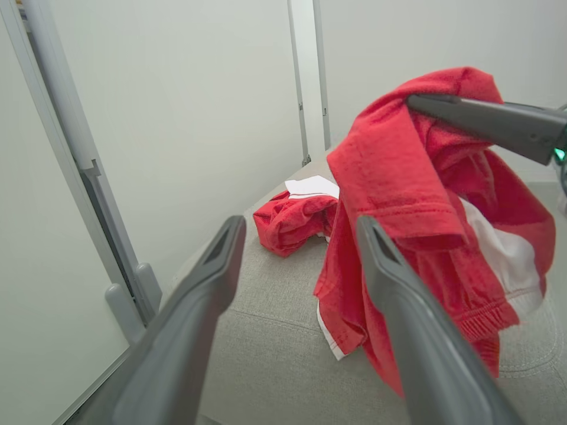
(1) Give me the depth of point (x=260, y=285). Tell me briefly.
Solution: Point (x=260, y=285) lies at roughly 39.8 centimeters from the camera.
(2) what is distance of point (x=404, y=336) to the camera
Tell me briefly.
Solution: The distance between the lens and point (x=404, y=336) is 6.5 centimeters.
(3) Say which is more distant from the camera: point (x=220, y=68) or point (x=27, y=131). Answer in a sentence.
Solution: In terms of distance to the camera, between point (x=220, y=68) and point (x=27, y=131) the larger belongs to point (x=220, y=68).
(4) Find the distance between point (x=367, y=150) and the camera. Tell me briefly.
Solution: Looking through the camera, point (x=367, y=150) is about 16.4 centimeters away.
